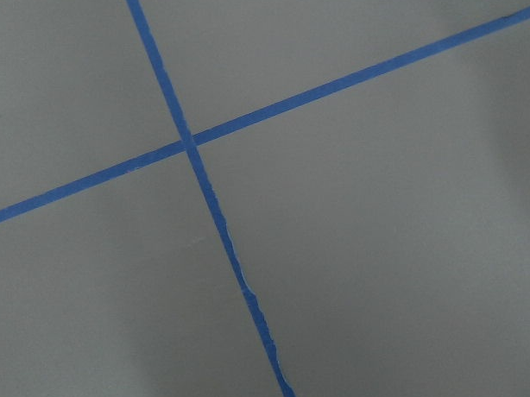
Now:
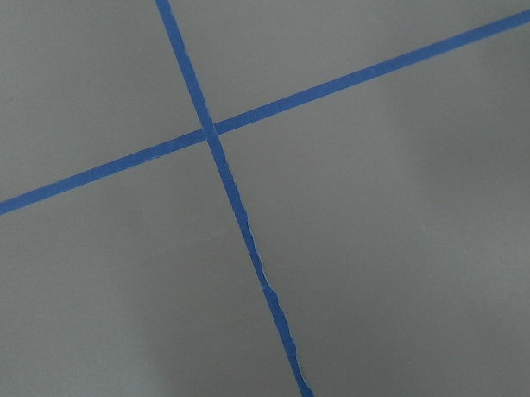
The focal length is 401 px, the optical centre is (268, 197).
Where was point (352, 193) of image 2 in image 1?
[326, 198]
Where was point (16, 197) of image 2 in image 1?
[5, 209]
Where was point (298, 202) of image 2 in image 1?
[274, 207]
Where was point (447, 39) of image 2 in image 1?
[411, 50]
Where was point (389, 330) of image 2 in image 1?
[366, 329]
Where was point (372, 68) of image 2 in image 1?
[341, 79]
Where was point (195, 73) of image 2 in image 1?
[173, 88]
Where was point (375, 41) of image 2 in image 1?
[343, 54]
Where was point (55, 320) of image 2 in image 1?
[43, 327]
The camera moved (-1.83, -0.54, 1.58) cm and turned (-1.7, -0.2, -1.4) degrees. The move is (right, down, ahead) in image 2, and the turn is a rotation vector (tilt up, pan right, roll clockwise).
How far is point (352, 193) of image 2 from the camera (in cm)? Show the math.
Match in image 1: (326, 198)
Lens distortion: small
Without the rotation = (326, 198) rotated by (1.7, 0.2, 1.4) degrees = (328, 188)
Shift in x = 328 - 352 = -24 px
Pixels from centre = 328 - 268 = 60 px
Depth = (focal length * move right - pixels from centre * move ahead) / shift = (401 * (-1.83) - 60 * 1.58) / (-24) = (-733.83 - 94.8) / (-24) = -828.63 / (-24) = 34.5 cm
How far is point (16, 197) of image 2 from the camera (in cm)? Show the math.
Match in image 1: (5, 209)
Lens distortion: small
Without the rotation = (5, 209) rotated by (1.7, 0.2, 1.4) degrees = (7, 191)
Shift in x = 7 - 16 = -9 px, too small to triangulate
Depth by eye ~ 33.3 cm
